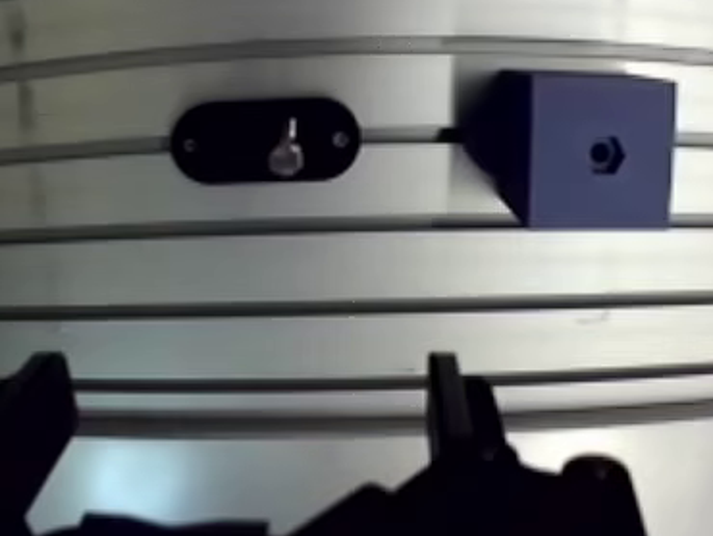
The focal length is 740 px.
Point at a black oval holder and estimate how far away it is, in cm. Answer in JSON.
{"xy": [226, 135], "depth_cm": 38.9}
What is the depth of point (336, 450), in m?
0.45
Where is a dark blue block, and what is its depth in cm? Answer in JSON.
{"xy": [567, 134], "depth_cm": 33.5}
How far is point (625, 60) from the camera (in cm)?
39.1
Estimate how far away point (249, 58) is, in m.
0.39
